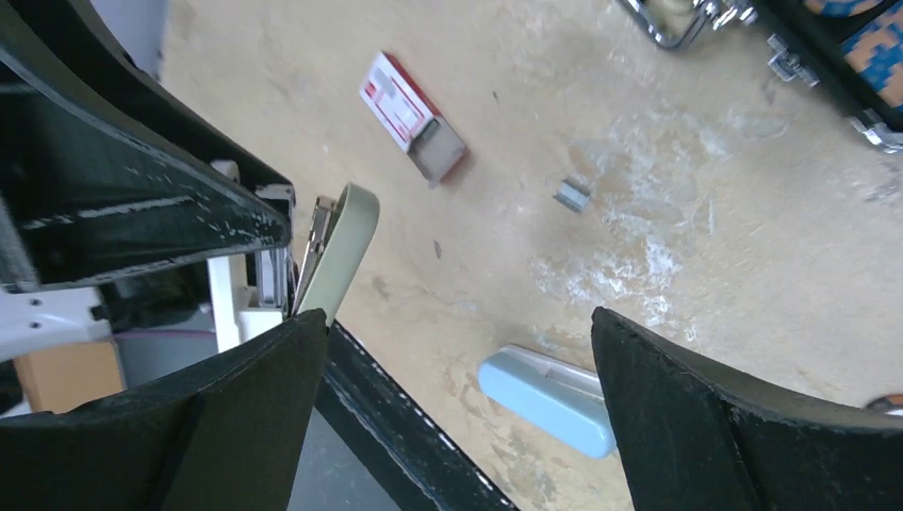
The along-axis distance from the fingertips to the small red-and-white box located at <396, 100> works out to 0.246 m.
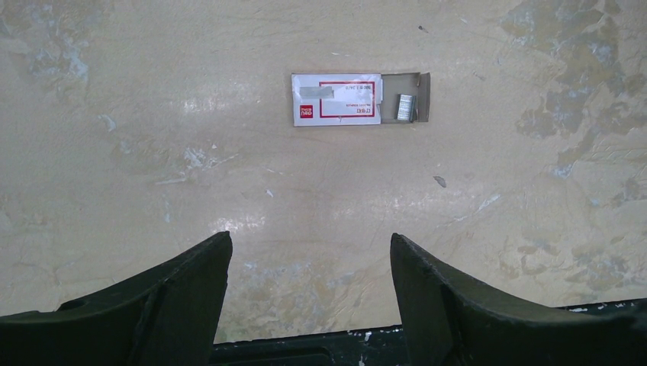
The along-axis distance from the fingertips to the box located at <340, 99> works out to 0.136 m.
